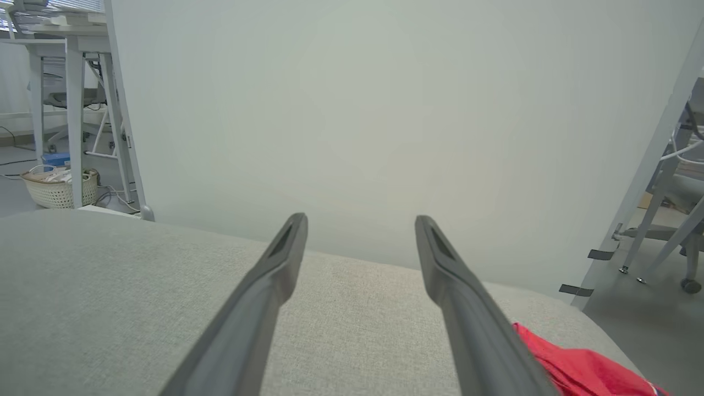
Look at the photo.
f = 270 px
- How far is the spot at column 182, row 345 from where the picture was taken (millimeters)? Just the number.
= 271
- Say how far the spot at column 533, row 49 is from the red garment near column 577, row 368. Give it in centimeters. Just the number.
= 47.4
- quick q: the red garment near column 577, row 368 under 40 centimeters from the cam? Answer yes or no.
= yes
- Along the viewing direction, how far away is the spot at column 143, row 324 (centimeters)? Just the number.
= 28.8
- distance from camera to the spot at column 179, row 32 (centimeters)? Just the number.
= 61.2
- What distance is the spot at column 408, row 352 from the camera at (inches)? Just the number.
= 11.6
